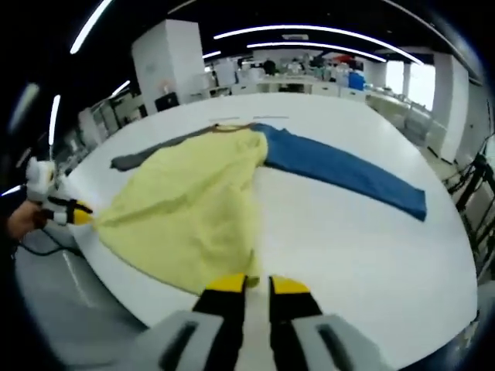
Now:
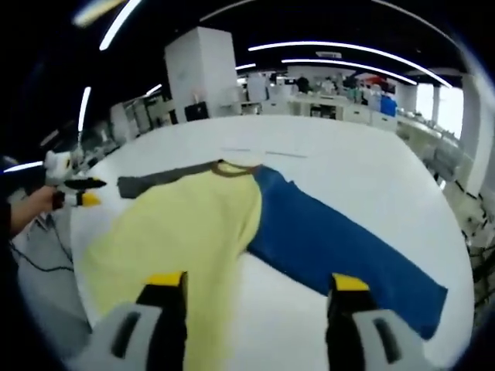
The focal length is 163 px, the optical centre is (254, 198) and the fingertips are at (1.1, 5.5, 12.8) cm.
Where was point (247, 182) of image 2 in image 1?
[248, 133]
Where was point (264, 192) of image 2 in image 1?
[264, 135]
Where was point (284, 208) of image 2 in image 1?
[284, 142]
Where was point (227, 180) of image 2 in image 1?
[229, 134]
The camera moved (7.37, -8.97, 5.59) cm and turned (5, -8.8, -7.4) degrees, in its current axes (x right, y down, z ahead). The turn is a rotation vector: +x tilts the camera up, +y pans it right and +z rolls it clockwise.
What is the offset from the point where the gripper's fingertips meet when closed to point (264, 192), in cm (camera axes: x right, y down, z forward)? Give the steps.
In image 1: (264, 135)
Lens distortion: too large to triangulate
Depth ≈ 28.2 cm
Right of the camera = (x - centre x) * depth / focal length = (264 - 254) * 28.2 / 163 = 1.7 cm
Down from the camera = (y - centre y) * depth / focal length = (192 - 198) * 28.2 / 163 = -1.0 cm
Offset = (right, down, depth) - fingertips = (1.7, -1.0, 28.2) - (1.1, 5.5, 12.8) = (0.6, -6.5, 15.4) cm
Would closing now pinch that exact spot? no
